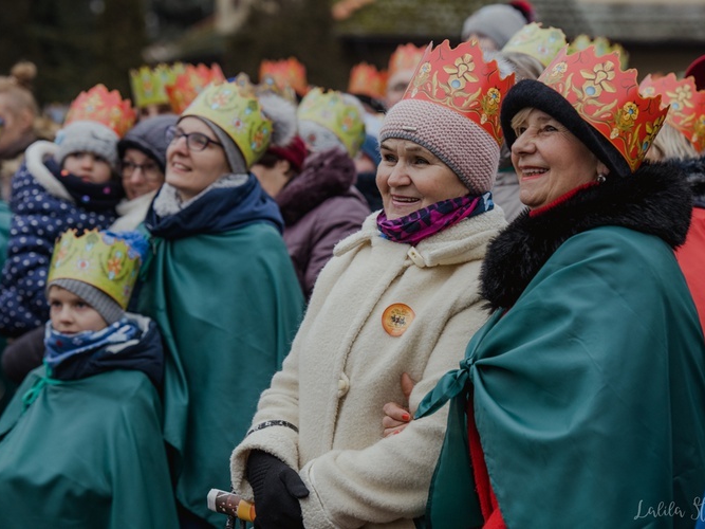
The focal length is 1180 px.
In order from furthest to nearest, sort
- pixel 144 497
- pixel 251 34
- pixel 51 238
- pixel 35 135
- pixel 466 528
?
pixel 251 34, pixel 35 135, pixel 51 238, pixel 144 497, pixel 466 528

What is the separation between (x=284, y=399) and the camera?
421 cm

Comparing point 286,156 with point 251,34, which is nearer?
point 286,156

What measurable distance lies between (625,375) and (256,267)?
254cm

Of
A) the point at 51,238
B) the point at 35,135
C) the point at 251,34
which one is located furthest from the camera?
the point at 251,34

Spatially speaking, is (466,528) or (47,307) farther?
(47,307)

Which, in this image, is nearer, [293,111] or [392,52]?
[293,111]

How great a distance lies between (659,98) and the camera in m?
3.58

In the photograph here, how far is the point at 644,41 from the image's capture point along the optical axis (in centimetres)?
1987

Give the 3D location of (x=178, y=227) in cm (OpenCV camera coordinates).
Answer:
(-80, -17, 541)

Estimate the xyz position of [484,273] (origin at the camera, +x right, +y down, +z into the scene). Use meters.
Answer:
(0.40, 0.03, 3.56)

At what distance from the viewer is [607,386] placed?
10.3ft

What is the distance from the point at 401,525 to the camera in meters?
3.71

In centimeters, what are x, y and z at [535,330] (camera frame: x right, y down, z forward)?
(51, 19, 332)

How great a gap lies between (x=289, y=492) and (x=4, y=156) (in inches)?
209

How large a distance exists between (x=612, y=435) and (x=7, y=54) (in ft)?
76.7

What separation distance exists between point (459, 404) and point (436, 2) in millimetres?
17627

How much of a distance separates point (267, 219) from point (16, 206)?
1617 millimetres

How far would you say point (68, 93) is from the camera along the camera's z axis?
24712 mm

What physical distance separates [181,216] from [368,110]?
4.15m

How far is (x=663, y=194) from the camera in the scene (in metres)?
3.41

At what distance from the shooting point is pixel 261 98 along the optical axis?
641 cm

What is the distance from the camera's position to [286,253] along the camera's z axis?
5493 millimetres
